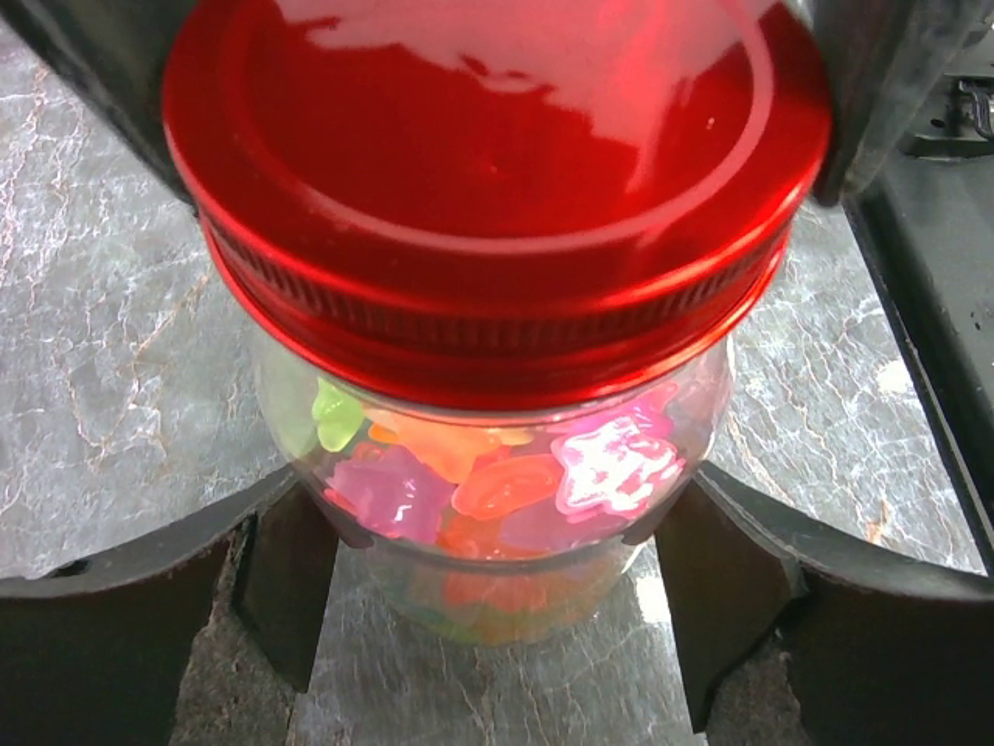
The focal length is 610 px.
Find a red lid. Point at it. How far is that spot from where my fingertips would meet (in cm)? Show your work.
Where the fingertips would meet: at (499, 451), depth ≈ 14.9 cm
Red lid: at (488, 205), depth ≈ 4.7 cm
Ahead = object depth − fingertip depth = 4.7 − 14.9 = -10.2 cm
Right of the fingertips ≈ 0.0 cm
Down from the fingertips ≈ -3.2 cm
Total distance = √(ahead² + right² + down²) = √((-10.2)² + 0.0² + (-3.2)²) = 10.7 cm
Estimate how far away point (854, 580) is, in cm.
6.6
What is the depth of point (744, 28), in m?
0.06
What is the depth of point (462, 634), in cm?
14.1
